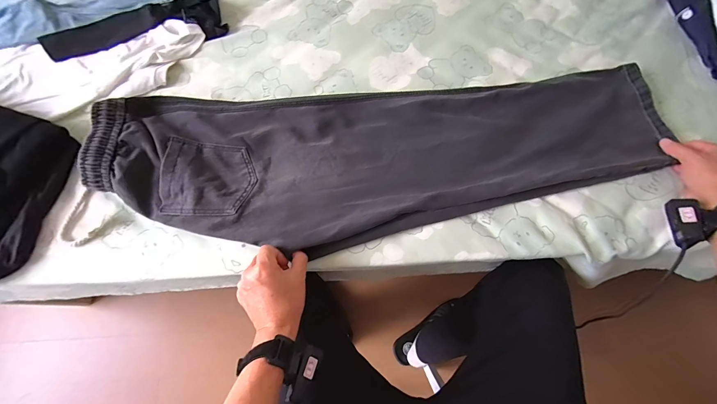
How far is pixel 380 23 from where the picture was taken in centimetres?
69.2

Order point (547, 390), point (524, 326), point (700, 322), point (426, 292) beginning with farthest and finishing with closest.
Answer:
point (426, 292), point (700, 322), point (524, 326), point (547, 390)

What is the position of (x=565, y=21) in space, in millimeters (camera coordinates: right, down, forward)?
(453, -395, 690)

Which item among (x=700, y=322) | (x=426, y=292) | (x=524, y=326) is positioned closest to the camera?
(x=524, y=326)

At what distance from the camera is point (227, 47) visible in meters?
0.678

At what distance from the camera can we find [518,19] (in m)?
0.688

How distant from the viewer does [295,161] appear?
0.552m

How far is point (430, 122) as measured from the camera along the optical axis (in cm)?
56.9

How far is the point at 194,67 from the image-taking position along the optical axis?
26.07 inches

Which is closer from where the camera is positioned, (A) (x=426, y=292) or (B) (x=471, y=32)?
(B) (x=471, y=32)

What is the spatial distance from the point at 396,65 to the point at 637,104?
1.510ft

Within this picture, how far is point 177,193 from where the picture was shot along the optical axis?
20.22 inches

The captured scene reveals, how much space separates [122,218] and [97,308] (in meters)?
0.741

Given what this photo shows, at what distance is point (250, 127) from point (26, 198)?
15.29 inches

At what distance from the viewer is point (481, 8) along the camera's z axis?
0.702 m

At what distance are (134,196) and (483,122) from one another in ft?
2.019

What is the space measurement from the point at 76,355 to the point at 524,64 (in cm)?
148.2

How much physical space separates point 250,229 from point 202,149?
0.593 feet

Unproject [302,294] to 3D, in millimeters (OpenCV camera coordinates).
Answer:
(-81, 133, 453)

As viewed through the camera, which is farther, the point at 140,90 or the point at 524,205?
the point at 140,90

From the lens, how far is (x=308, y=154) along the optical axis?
556 millimetres

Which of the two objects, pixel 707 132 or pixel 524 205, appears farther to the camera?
pixel 707 132

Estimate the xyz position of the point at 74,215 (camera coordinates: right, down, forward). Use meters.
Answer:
(-0.496, 0.023, 0.550)
